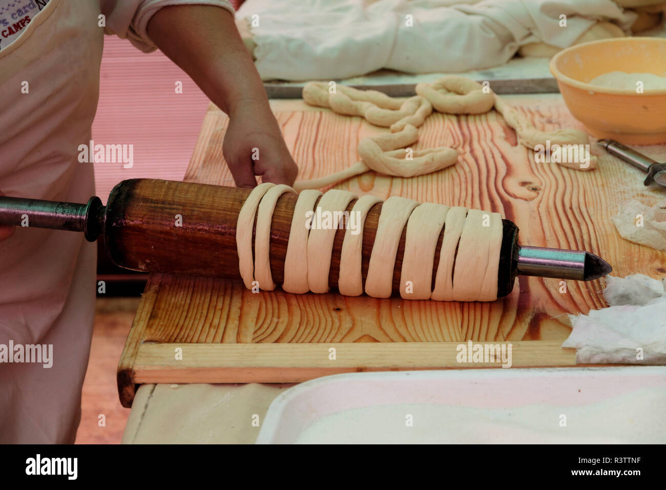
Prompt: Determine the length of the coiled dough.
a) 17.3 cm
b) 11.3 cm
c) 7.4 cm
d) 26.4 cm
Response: d)

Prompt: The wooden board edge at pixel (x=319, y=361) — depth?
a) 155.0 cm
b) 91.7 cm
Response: b)

